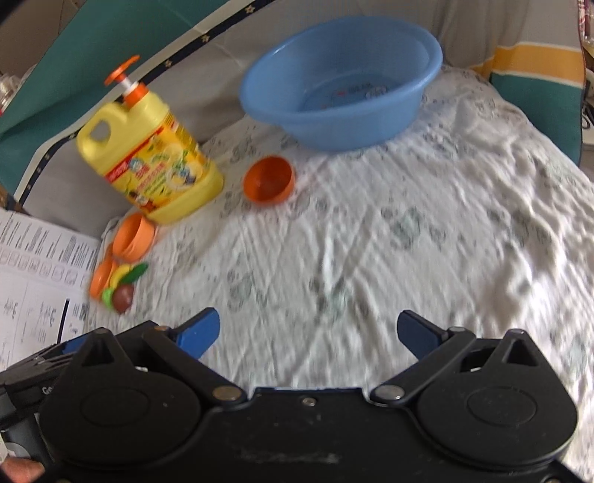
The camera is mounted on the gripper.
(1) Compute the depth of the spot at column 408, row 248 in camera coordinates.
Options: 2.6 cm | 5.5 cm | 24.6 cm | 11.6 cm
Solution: 24.6 cm
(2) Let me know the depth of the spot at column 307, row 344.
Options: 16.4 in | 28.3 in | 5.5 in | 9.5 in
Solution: 9.5 in
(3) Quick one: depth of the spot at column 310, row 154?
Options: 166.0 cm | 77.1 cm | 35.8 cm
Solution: 35.8 cm
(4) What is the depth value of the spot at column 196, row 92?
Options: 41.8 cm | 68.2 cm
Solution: 41.8 cm
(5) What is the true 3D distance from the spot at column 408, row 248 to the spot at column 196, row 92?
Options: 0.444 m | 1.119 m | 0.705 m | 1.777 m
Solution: 0.444 m
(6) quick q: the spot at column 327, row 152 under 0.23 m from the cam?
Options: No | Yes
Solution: No
